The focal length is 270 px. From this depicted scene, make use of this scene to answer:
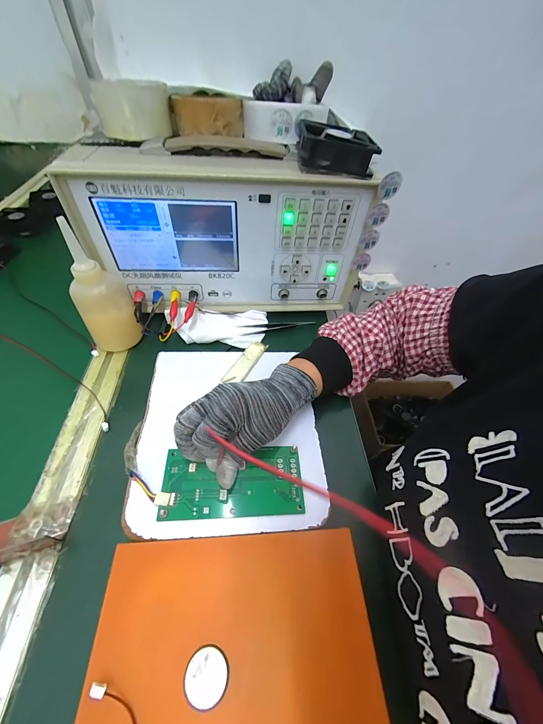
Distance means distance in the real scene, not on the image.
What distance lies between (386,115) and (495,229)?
29.8 centimetres

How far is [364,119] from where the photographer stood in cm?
50.5

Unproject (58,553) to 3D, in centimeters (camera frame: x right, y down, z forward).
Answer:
(-18.5, 16.7, 23.9)

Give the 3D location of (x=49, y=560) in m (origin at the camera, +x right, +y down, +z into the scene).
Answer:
(-0.193, 0.172, 0.237)

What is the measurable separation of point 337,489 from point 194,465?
6.23 inches

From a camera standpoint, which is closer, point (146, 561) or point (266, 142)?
point (146, 561)

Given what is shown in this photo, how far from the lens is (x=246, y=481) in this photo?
10.60 inches

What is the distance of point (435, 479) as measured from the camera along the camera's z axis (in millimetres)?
211

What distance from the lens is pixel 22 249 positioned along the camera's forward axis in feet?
1.654

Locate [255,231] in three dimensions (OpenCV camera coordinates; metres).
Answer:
(-0.022, -0.173, 0.364)

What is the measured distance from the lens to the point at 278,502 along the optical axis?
10.30 inches

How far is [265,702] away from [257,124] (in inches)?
21.03

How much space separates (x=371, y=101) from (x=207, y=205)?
37.6 cm

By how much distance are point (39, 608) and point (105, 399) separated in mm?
191

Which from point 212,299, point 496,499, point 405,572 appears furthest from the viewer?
point 212,299

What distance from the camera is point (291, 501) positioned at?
263 mm

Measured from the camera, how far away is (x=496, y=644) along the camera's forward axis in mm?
152

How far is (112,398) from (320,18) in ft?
1.623

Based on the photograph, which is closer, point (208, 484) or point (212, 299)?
point (208, 484)

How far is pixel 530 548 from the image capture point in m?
0.157

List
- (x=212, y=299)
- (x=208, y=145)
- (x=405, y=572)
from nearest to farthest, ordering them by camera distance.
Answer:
1. (x=405, y=572)
2. (x=208, y=145)
3. (x=212, y=299)

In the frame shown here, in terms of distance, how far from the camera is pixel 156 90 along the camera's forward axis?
12.02 inches

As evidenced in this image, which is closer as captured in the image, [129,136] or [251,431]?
[251,431]
